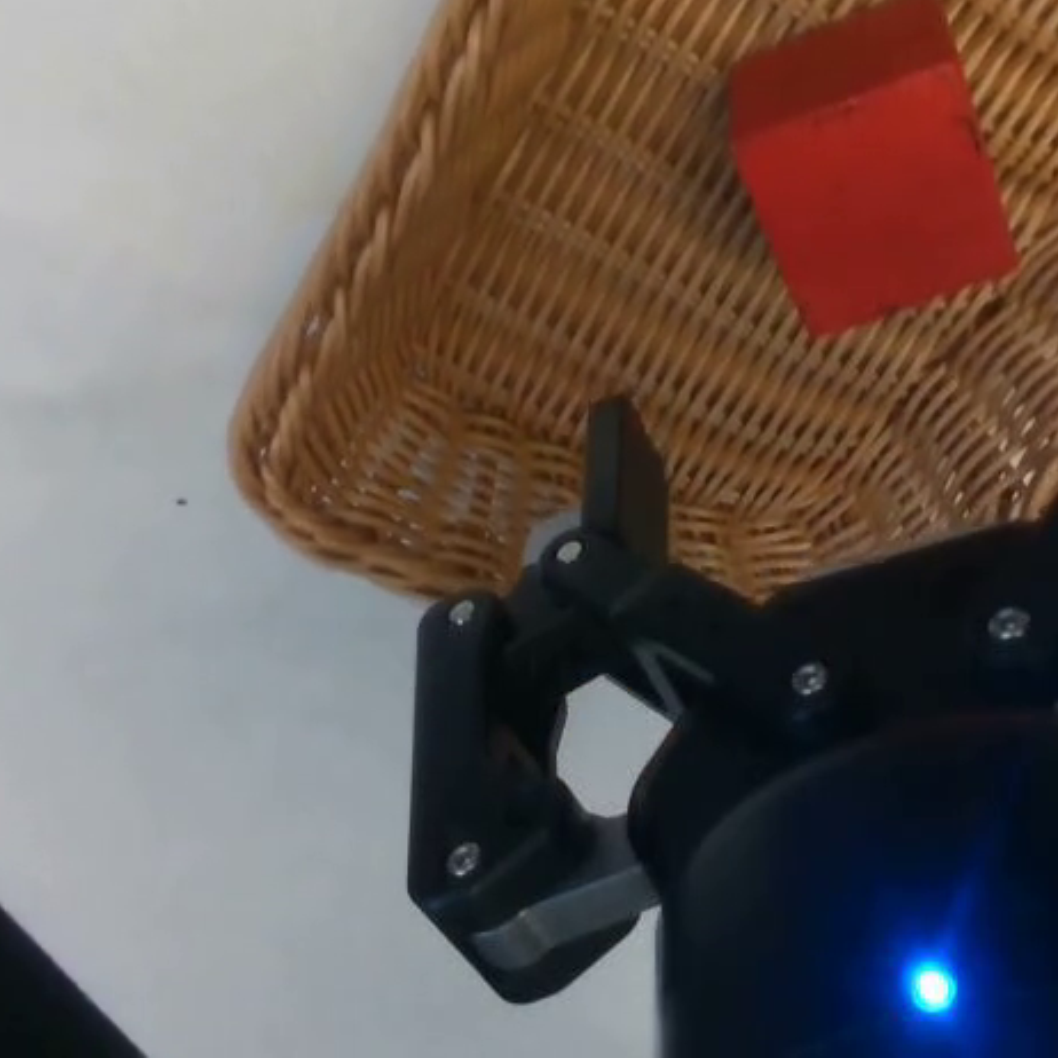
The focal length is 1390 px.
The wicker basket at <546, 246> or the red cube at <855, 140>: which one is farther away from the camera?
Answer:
the wicker basket
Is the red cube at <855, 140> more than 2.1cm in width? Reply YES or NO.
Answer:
YES
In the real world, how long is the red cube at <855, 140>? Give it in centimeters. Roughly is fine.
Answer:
7cm
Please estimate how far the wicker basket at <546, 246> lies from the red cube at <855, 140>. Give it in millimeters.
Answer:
102mm
